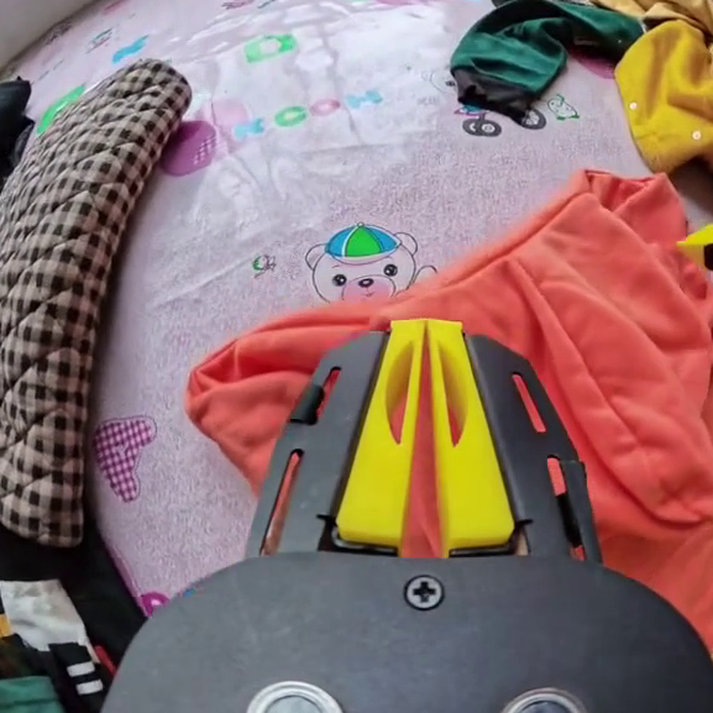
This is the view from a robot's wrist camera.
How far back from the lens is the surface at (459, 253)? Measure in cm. About 30.9 centimetres from the camera.
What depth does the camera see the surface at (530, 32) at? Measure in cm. I'd estimate 35.4 centimetres.
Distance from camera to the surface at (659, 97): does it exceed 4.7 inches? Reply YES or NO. YES
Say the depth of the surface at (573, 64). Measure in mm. It's roughly 364 millimetres from the lens.
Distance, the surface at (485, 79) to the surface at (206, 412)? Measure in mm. The distance is about 493 millimetres.
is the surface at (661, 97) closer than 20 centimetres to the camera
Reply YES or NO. NO
